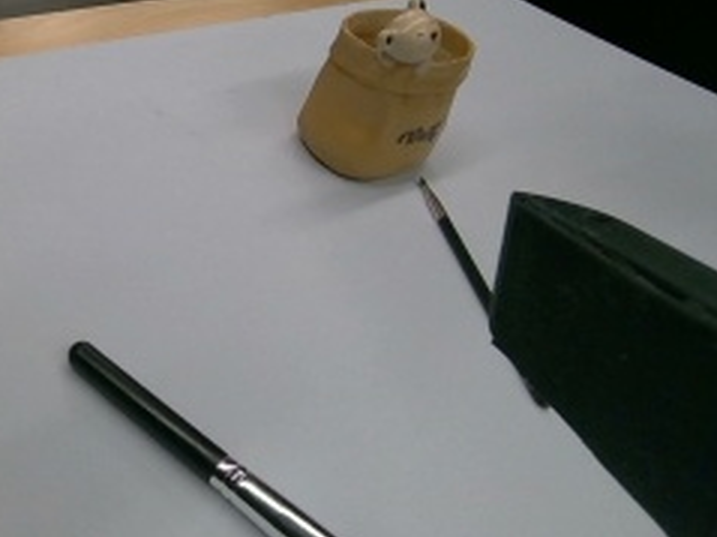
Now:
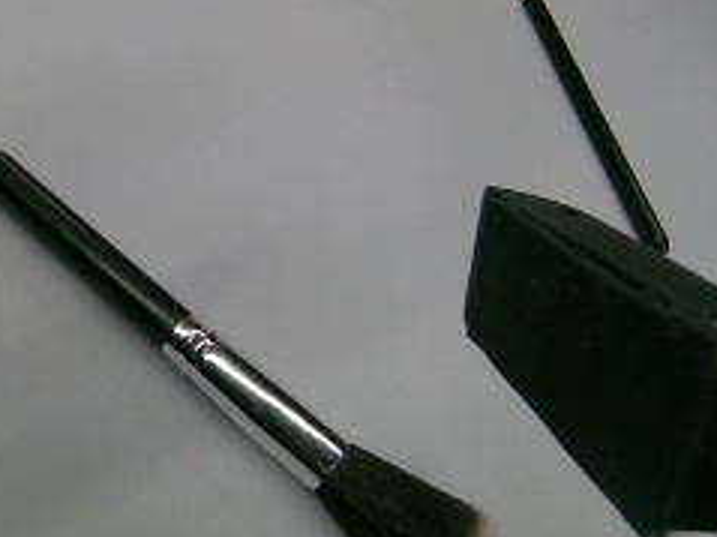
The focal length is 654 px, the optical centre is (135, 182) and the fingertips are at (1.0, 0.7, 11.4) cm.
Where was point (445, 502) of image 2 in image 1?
out of view
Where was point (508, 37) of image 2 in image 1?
[427, 248]
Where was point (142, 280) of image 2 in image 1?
[194, 432]
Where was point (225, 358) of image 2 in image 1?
[254, 485]
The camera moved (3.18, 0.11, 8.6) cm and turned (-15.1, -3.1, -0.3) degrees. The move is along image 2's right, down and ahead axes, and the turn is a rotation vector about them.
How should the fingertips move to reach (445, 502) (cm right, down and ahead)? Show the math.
In image 1: out of view, so can't triangulate
Depth ≈ 13.3 cm
Right of the camera = (x - centre x) · depth / focal length = (445 - 135) · 13.3 / 654 = 6.3 cm
Down from the camera = (y - centre y) · depth / focal length = (502 - 182) · 13.3 / 654 = 6.5 cm
From the fingertips = (right, down, depth) - fingertips = (6.3, 6.5, 13.3) - (1.0, 0.7, 11.4) = (5.3, 5.8, 1.9) cm
If I closed now, would that point be between the fingertips? no
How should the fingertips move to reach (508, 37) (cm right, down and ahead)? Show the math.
In image 1: (427, 248)
Lens distortion: small
Corrected for the turn = (427, 248) rotated by (15.1, 3.1, 0.3) degrees = (473, 76)
Shift in y = 76 - 37 = 39 px
Pixels from centre = 76 - 182 = -106 px
Depth = (focal length · move down - pixels from centre · move ahead) / shift = (654 · 0.11 - (-106) · 8.6) / 39 = (71.94 - (-911.6)) / 39 = 983.54 / 39 = 25.2 cm
Right of the camera ≈ 14.5 cm
Down from the camera ≈ -5.7 cm
From the fingertips = (right, down, depth) - fingertips = (14.5, -5.7, 25.2) - (1.0, 0.7, 11.4) = (13.5, -6.4, 13.8) cm
If I closed now, would that point be between the fingertips? no
